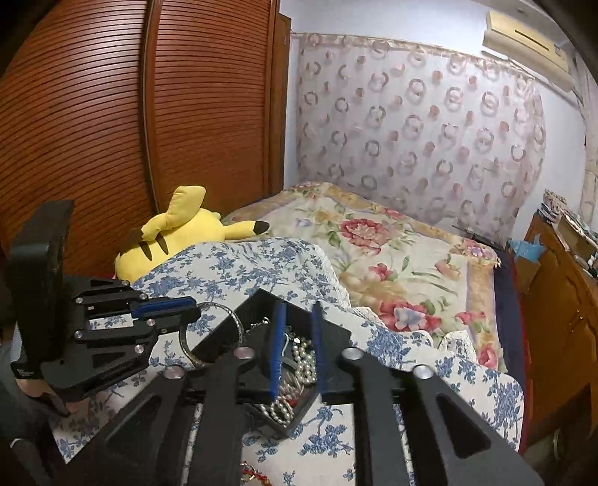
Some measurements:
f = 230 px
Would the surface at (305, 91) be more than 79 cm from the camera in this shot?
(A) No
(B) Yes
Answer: (B)
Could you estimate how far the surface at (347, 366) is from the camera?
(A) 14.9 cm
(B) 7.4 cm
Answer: (B)
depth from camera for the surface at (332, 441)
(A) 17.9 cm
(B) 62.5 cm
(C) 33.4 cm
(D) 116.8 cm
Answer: (A)
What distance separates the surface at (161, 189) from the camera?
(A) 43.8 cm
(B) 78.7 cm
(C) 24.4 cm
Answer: (B)
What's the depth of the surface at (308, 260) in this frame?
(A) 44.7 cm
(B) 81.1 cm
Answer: (B)
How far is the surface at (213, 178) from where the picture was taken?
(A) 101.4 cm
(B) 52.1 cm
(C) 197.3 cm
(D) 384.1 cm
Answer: (A)
